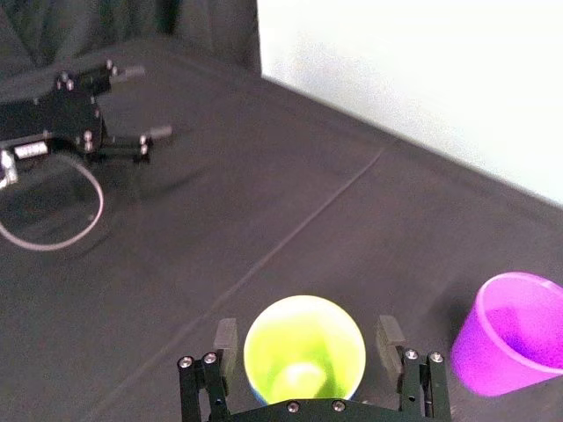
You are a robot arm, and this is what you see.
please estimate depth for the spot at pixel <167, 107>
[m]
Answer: 0.528 metres
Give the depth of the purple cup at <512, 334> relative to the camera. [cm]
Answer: 25.6 centimetres
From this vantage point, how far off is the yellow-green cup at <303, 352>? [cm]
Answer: 22.8 centimetres
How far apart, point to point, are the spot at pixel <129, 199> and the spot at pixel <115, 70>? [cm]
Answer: 13.8 centimetres
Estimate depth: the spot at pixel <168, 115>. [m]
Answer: 0.512 metres
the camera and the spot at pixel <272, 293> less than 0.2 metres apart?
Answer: no
